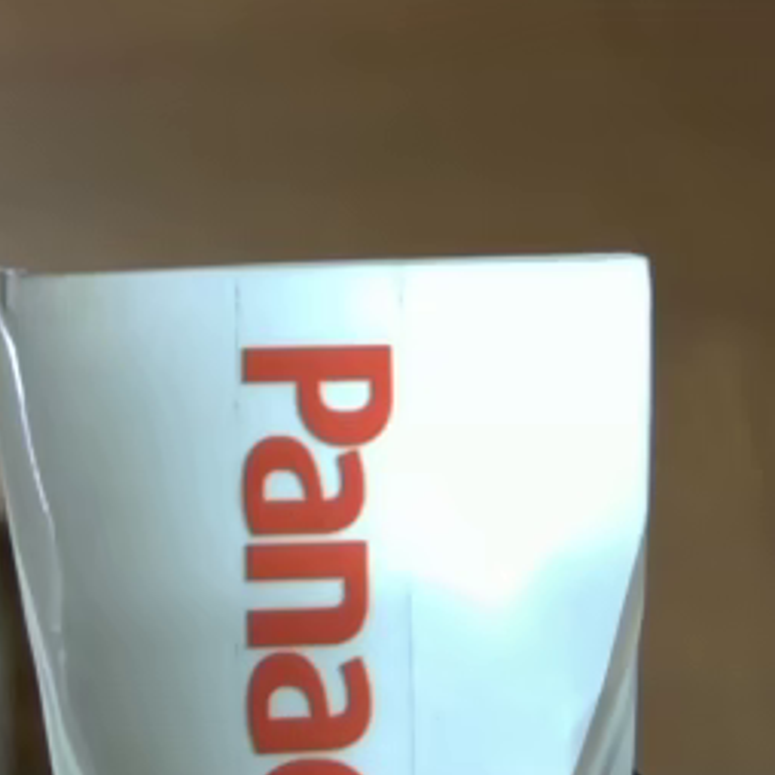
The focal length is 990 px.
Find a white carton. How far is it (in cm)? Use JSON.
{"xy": [321, 446], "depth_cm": 6.9}
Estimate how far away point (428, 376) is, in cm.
7.0
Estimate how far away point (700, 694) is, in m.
0.228
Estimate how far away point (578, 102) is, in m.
0.259
